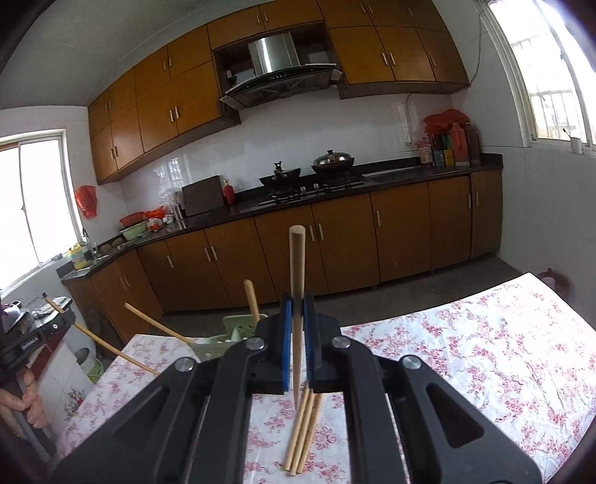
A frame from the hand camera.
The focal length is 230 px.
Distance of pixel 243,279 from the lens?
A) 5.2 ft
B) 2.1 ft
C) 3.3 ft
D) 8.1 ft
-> A) 5.2 ft
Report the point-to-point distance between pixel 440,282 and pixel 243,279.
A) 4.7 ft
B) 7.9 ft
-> A) 4.7 ft
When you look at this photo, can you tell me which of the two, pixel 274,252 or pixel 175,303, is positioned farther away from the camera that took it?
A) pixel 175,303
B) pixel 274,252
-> A) pixel 175,303
